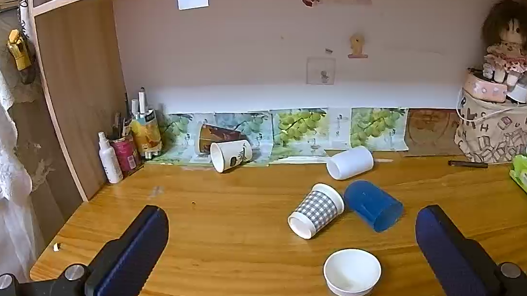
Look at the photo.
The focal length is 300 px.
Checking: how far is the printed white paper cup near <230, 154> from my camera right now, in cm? 66.5
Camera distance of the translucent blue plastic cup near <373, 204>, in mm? 477
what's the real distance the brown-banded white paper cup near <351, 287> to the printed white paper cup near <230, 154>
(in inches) 16.8
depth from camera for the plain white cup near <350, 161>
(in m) 0.622
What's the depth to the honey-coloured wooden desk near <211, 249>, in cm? 46.2
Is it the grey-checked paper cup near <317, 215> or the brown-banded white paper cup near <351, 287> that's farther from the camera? grey-checked paper cup
